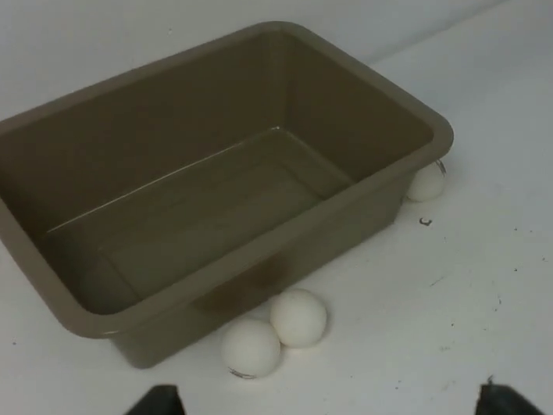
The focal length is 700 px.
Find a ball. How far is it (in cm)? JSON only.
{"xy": [298, 314], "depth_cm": 47.8}
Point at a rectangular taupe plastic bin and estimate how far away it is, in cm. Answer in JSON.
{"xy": [176, 187], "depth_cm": 61.2}
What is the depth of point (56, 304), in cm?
41.0
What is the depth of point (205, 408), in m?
0.466
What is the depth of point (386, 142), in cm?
57.1
